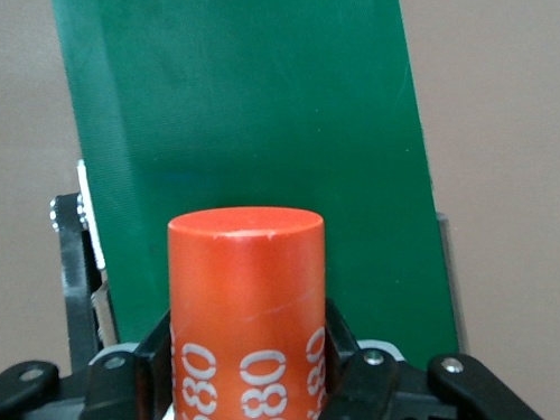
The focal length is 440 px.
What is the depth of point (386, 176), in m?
0.20
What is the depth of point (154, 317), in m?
0.18
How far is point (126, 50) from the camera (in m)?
0.18
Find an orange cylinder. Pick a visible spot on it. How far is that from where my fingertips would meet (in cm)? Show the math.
Where the fingertips would meet: pixel (255, 320), depth ~ 16.4 cm
Orange cylinder: pixel (244, 273), depth ~ 10.4 cm
Forward = object depth - fingertip depth = 10.4 - 16.4 = -6.0 cm
Right of the fingertips ~ 0.1 cm
Down from the fingertips ~ -3.4 cm
Straight-line distance = sqrt(forward**2 + right**2 + down**2) = sqrt((-6.0)**2 + 0.1**2 + (-3.4)**2) = 6.9 cm
